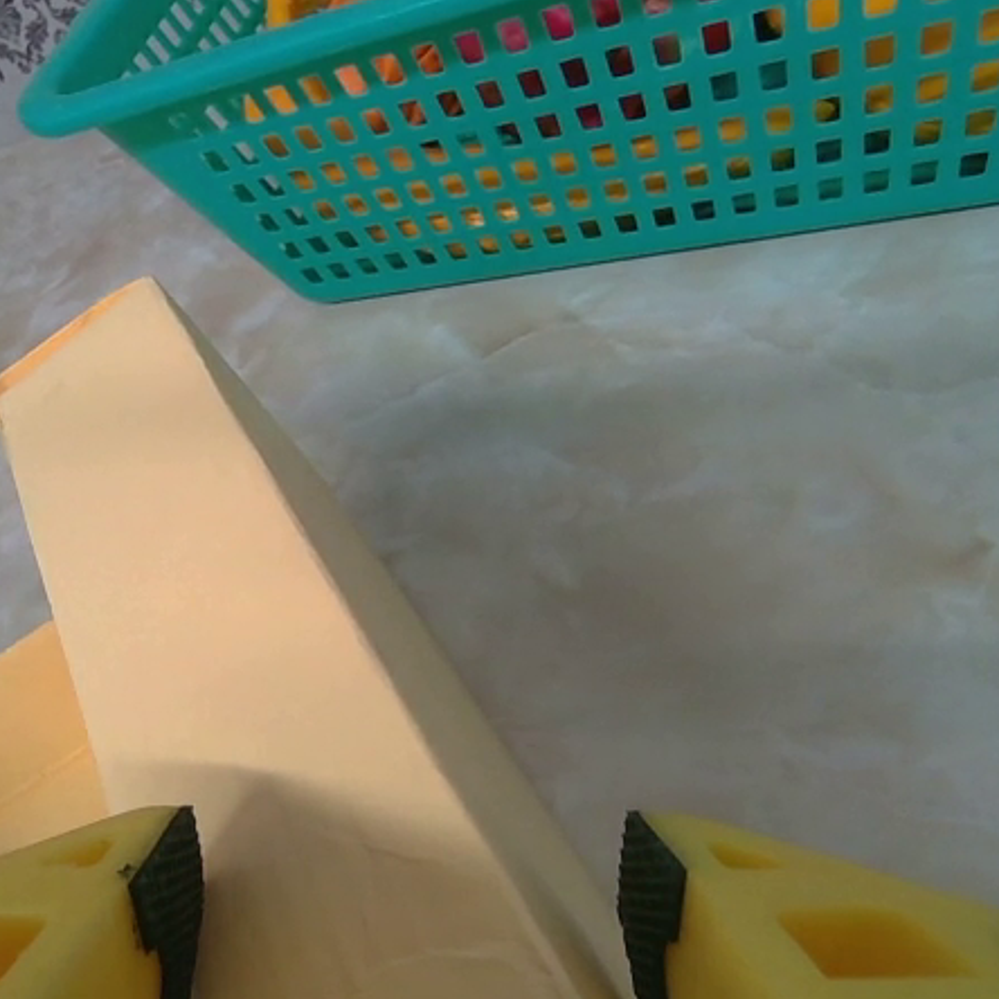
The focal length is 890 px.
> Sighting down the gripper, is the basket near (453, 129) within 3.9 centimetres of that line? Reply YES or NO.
NO
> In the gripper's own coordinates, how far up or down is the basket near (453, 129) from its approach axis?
up by 6.5 centimetres
